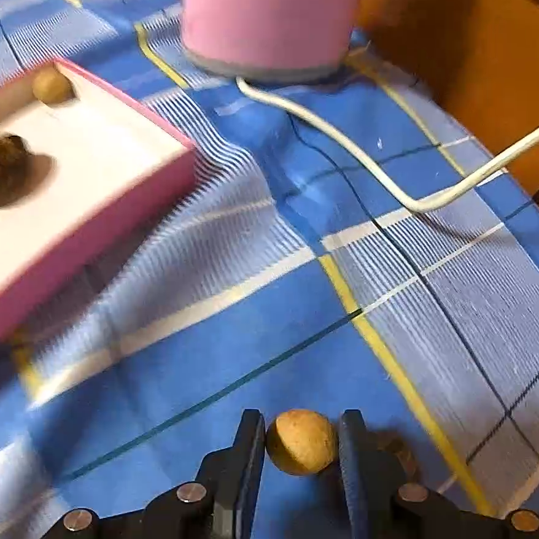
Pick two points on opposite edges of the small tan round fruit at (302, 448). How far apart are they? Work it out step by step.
True span ≈ 2.2 cm
Endpoints: (302, 409), (302, 476)
Span in the image = 476 - 409 = 67 px
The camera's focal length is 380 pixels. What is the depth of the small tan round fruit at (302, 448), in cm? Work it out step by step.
Distance = focal length · true span / span in the image = 380 · 2.2 / 67 = 12.5 cm
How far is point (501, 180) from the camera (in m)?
0.267
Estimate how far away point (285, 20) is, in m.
0.202
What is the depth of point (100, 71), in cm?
23.2
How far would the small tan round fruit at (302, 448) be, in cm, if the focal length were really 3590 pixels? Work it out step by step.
Distance = focal length · true span / span in the image = 3590 · 2.2 / 67 = 117.9 cm
